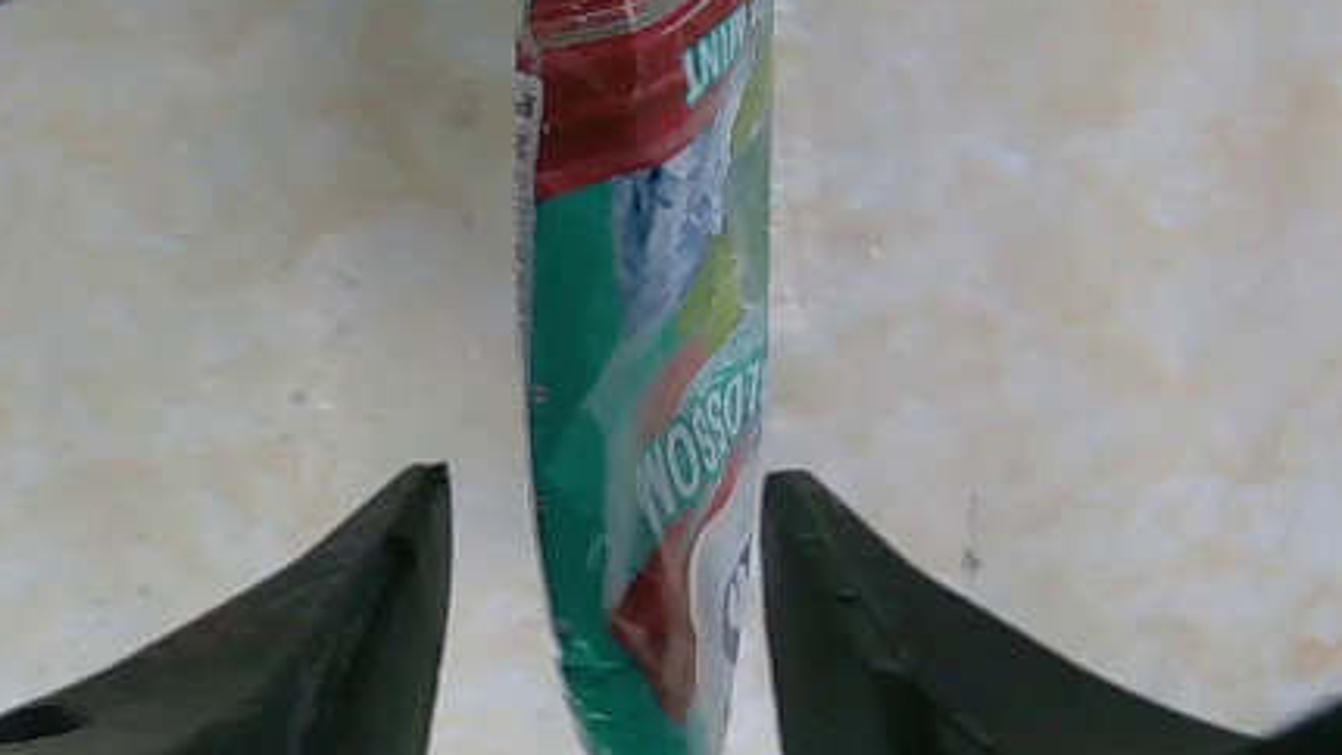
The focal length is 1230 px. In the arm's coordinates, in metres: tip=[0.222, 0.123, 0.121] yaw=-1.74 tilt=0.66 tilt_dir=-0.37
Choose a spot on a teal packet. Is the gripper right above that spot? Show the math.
Teal packet: pixel (647, 70)
Spot straight below the gripper: (605, 510)
Error right in the picture ~ 0.001 m
Error up in the picture ~ 0.052 m
Picture right, in the arm's axes = (cos(yaw), sin(yaw)) = (cos(-1.74), sin(-1.74)) = (-0.168, -0.986)
Picture up, in the arm's axes = (-sin(yaw), cos(yaw)) = (0.986, -0.168)
Move = error right * picture right + error up * picture up = 0.001 * (-0.168, -0.986) + 0.052 * (0.986, -0.168) = (0.051, -0.010) m
Goal = tip + move = (0.222, 0.123) + (0.051, -0.010) = (0.273, 0.113) m
Distance to move = sqrt(0.051**2 + (-0.010)**2) = 0.052 m
Lined up (within 0.02 m)? 0.052 >= 0.02, so no
